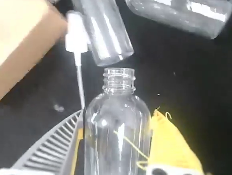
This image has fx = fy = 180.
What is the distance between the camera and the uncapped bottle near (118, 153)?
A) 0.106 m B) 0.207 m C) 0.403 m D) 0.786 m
A
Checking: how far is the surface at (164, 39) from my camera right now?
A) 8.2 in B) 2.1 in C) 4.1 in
A
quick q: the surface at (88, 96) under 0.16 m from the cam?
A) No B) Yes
A
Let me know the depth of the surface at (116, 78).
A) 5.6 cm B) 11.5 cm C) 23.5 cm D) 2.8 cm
B
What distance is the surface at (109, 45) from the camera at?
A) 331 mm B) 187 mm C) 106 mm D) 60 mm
B
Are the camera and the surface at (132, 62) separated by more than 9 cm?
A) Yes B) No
A
